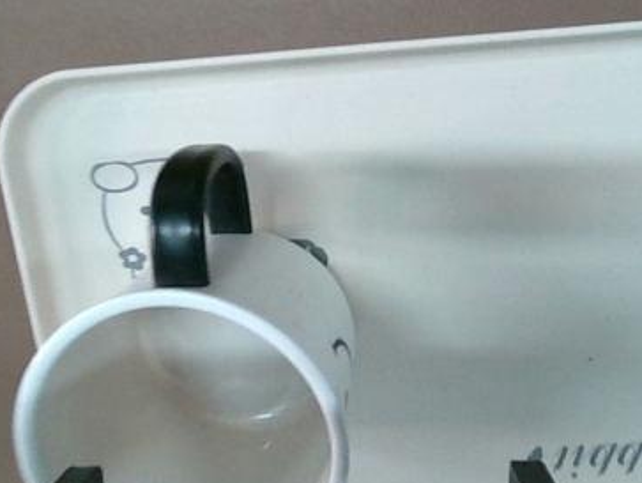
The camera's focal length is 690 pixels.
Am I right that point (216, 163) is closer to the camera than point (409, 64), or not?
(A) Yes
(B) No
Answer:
A
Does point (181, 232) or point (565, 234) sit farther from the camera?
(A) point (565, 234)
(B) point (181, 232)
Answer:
A
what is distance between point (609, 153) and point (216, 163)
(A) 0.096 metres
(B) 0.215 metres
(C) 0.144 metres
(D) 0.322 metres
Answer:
C
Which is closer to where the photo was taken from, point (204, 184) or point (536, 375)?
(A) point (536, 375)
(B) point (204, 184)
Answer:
B
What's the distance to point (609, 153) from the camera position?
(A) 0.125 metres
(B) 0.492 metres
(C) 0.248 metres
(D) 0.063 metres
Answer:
C
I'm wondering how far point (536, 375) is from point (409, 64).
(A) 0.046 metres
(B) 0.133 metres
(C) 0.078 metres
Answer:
B
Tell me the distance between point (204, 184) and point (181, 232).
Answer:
0.016 metres
